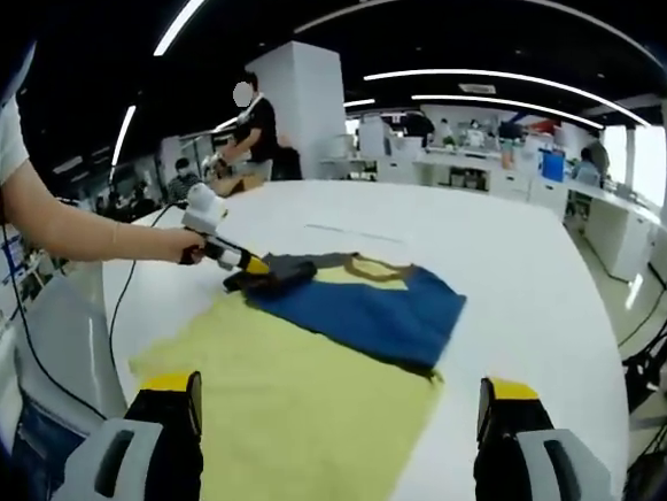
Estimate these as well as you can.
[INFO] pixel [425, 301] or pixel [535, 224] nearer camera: pixel [425, 301]
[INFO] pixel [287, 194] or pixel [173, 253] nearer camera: pixel [173, 253]
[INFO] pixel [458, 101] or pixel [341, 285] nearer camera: pixel [341, 285]
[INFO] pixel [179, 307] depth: 374 mm
